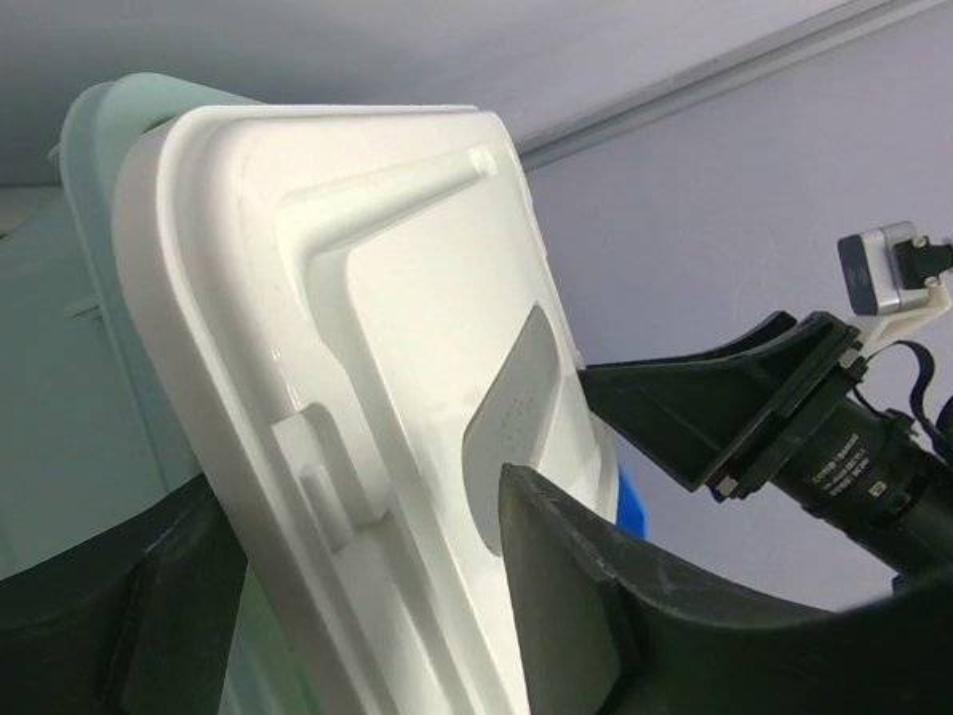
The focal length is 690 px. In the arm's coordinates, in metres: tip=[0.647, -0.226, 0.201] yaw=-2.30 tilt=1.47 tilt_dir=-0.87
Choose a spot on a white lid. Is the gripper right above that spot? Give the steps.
White lid: at (339, 283)
Where the gripper would land: (368, 470)
Error right in the image ≈ -0.030 m
Error up in the image ≈ 0.024 m
Image right, in the arm's axes = (cos(yaw), sin(yaw)) = (cos(-2.30), sin(-2.30)) = (-0.666, -0.746)
Image up, in the arm's axes = (-sin(yaw), cos(yaw)) = (0.746, -0.666)
Move = error right · image right + error up · image up = -0.030 · (-0.666, -0.746) + 0.024 · (0.746, -0.666) = (0.038, 0.006) m
Goal = tip + move = (0.647, -0.226) + (0.038, 0.006) = (0.685, -0.220) m
Distance to move = √(0.038² + 0.006²) = 0.038 m
Lined up (within 0.02 m)? 0.038 ≥ 0.02, so no
